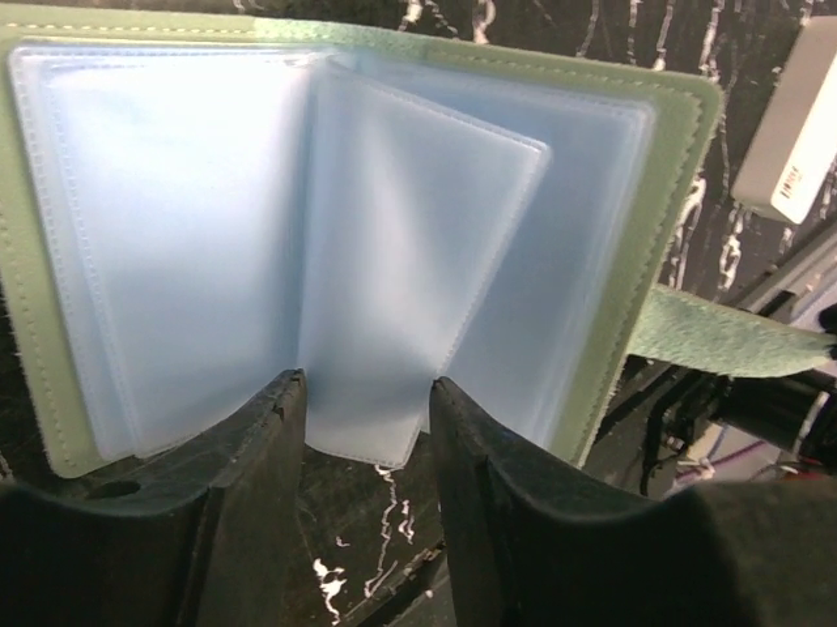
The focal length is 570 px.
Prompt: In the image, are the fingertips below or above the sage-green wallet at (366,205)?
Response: Below.

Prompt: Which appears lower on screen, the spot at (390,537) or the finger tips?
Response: The spot at (390,537).

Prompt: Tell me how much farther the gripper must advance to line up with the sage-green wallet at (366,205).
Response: 2.0 centimeters.

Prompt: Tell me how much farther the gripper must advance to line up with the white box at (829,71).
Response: 21.1 centimeters.

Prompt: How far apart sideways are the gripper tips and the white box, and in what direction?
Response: Right 24.6 centimeters.

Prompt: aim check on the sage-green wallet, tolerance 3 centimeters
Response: Nope.

